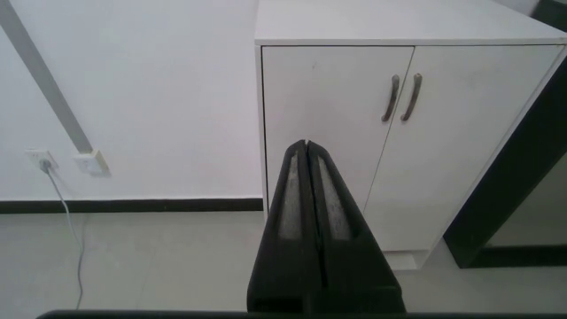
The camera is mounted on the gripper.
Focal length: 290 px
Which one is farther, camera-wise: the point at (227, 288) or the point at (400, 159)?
The point at (227, 288)

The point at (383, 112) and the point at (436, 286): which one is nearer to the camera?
The point at (383, 112)

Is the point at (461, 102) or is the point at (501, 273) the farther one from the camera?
The point at (501, 273)

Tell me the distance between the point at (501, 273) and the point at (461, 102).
83.7 cm

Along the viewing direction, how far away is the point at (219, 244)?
106.6 cm

